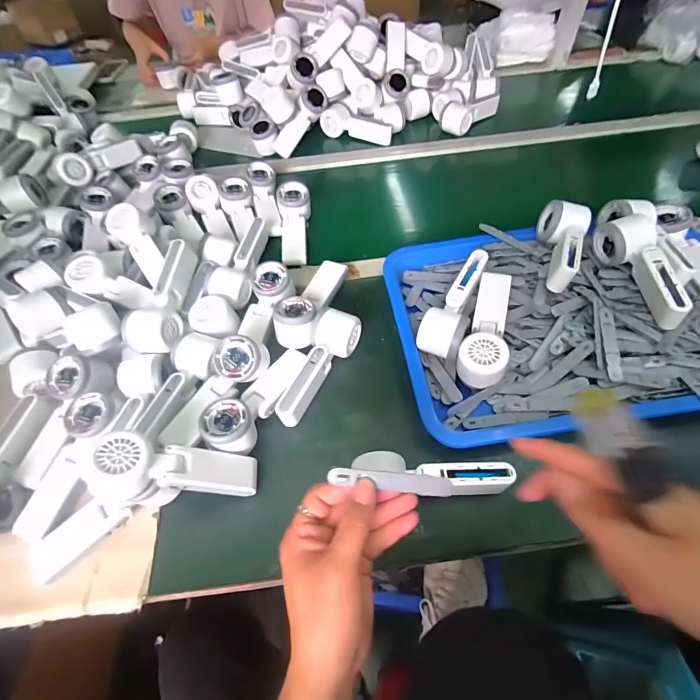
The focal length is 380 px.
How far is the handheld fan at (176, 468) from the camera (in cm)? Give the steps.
Opposite edges: (82, 461), (256, 482)
True span ≈ 18.0 cm
Apparent span = √((256 - 82)² + (482 - 461)²) = 175 px
Distance = focal length · true span / apparent span = 380 · 18.0 / 175 = 39.1 cm
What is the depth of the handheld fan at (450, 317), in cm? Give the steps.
Opposite edges: (476, 249), (439, 357)
True span ≈ 15.4 cm
Apparent span = √((476 - 439)² + (357 - 249)²) = 114 px
Distance = focal length · true span / apparent span = 380 · 15.4 / 114 = 51.3 cm
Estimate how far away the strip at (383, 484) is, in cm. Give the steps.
Opposite edges: (327, 473), (454, 489)
True span ≈ 9.9 cm
Apparent span = √((454 - 327)² + (489 - 473)²) = 128 px
Distance = focal length · true span / apparent span = 380 · 9.9 / 128 = 29.4 cm
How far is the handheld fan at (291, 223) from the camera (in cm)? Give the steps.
Opposite edges: (292, 181), (297, 265)
True span ≈ 14.6 cm
Apparent span = √((297 - 292)² + (265 - 181)²) = 84 px
Distance = focal length · true span / apparent span = 380 · 14.6 / 84 = 66.0 cm
